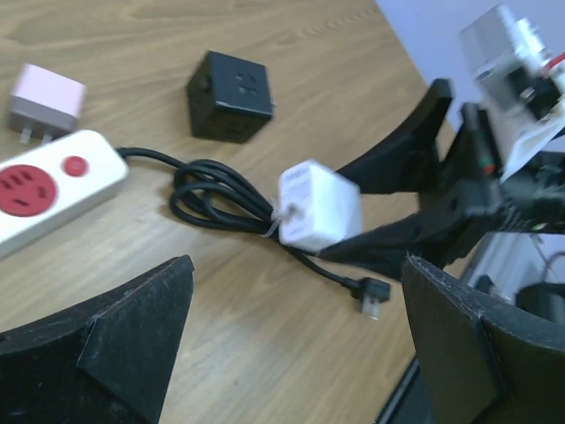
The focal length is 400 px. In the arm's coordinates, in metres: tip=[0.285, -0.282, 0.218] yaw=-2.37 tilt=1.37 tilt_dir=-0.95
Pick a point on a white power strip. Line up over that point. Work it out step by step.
White power strip: pixel (47, 186)
Spot straight below the gripper: (145, 332)
Error right in the picture: about -0.087 m
Error up in the picture: about 0.083 m
Picture right, in the arm's axes = (cos(yaw), sin(yaw)) = (cos(-2.37), sin(-2.37)) = (-0.717, -0.697)
Picture up, in the arm's axes = (-sin(yaw), cos(yaw)) = (0.697, -0.717)
Move = error right * picture right + error up * picture up = -0.087 * (-0.717, -0.697) + 0.083 * (0.697, -0.717) = (0.120, 0.001) m
New position = tip + move = (0.285, -0.282) + (0.120, 0.001) = (0.405, -0.281) m
Distance to move = sqrt(0.120^2 + 0.001^2) = 0.120 m
Already lined up (within 0.02 m)? 0.120 >= 0.02, so no
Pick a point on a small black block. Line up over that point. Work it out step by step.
Small black block: pixel (229, 96)
Spot straight below the gripper: (145, 332)
Error right in the picture: about 0.021 m
Error up in the picture: about 0.192 m
Picture right, in the arm's axes = (cos(yaw), sin(yaw)) = (cos(-2.37), sin(-2.37)) = (-0.717, -0.697)
Picture up, in the arm's axes = (-sin(yaw), cos(yaw)) = (0.697, -0.717)
Move = error right * picture right + error up * picture up = 0.021 * (-0.717, -0.697) + 0.192 * (0.697, -0.717) = (0.119, -0.152) m
New position = tip + move = (0.285, -0.282) + (0.119, -0.152) = (0.404, -0.434) m
Distance to move = sqrt(0.119^2 + (-0.152)^2) = 0.193 m
Already lined up (within 0.02 m)? 0.193 >= 0.02, so no
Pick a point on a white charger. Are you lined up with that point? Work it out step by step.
White charger: pixel (320, 214)
Spot straight below the gripper: (145, 332)
Error right in the picture: about 0.065 m
Error up in the picture: about 0.065 m
Picture right, in the arm's axes = (cos(yaw), sin(yaw)) = (cos(-2.37), sin(-2.37)) = (-0.717, -0.697)
Picture up, in the arm's axes = (-sin(yaw), cos(yaw)) = (0.697, -0.717)
Move = error right * picture right + error up * picture up = 0.065 * (-0.717, -0.697) + 0.065 * (0.697, -0.717) = (-0.001, -0.092) m
New position = tip + move = (0.285, -0.282) + (-0.001, -0.092) = (0.284, -0.374) m
Distance to move = sqrt((-0.001)^2 + (-0.092)^2) = 0.092 m
Lined up (within 0.02 m)? 0.092 >= 0.02, so no
